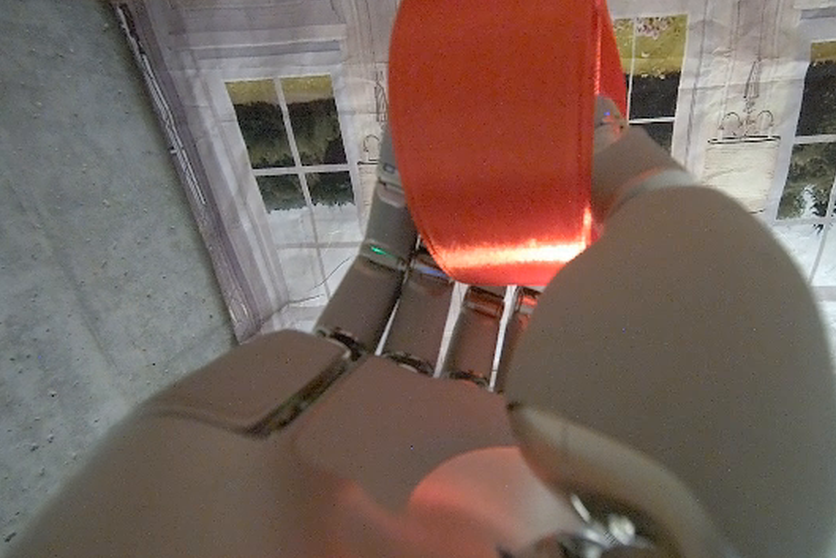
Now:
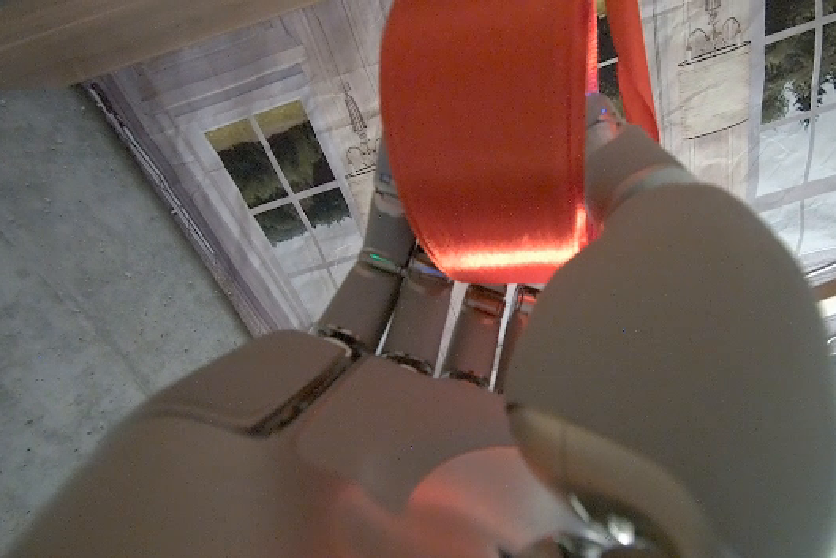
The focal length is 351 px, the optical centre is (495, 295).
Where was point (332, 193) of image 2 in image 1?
[340, 175]
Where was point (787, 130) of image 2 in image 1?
[800, 231]
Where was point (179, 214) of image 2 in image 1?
[178, 155]
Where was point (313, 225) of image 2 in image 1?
[314, 202]
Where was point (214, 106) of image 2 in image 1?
[241, 59]
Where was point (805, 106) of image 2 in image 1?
[820, 212]
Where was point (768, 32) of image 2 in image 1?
[799, 133]
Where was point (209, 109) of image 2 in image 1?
[236, 61]
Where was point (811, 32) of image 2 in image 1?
out of view
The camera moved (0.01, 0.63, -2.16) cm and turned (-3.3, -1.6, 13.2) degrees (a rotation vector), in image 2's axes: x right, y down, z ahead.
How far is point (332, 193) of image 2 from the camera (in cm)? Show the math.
In image 1: (340, 175)
Lens distortion: small, but non-square pixels can throw off triangulation
Depth by eye ≈ 61.7 cm
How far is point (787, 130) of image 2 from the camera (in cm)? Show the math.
In image 1: (800, 231)
Lens distortion: small, but non-square pixels can throw off triangulation
Depth by eye ≈ 60.9 cm
